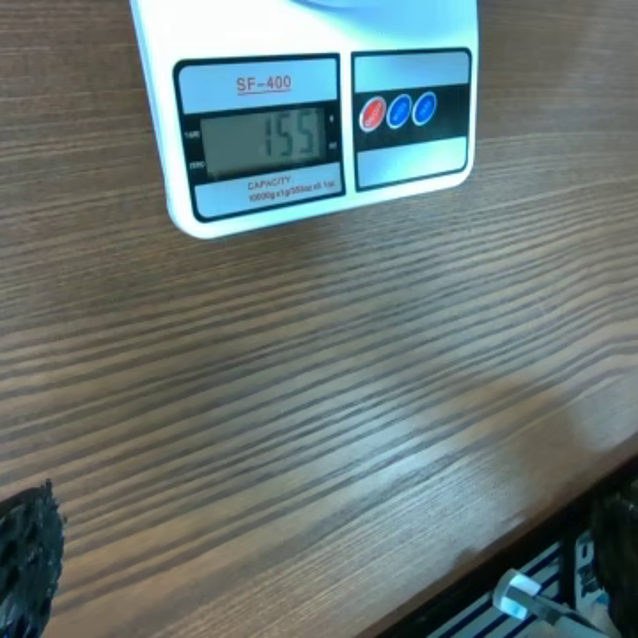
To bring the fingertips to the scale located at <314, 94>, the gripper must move 1 centimeter to the left, 5 centimeters up and 16 centimeters forward.
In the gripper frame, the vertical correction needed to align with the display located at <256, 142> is 4 centimeters up.
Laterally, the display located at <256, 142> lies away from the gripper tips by 3 centimeters to the left.
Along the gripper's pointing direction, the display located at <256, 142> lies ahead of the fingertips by 15 centimeters.
